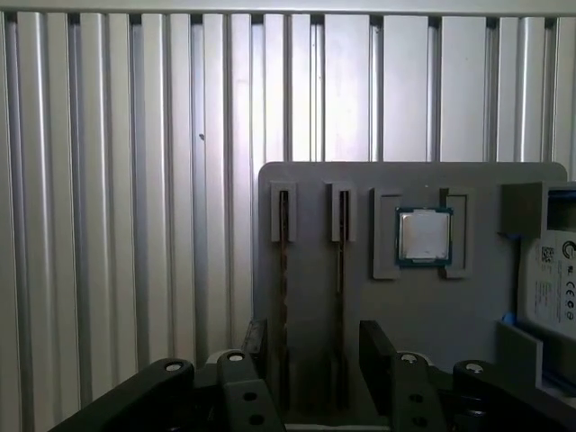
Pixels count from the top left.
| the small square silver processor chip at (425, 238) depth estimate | 22 centimeters. |
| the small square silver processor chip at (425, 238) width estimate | 3 centimeters. |
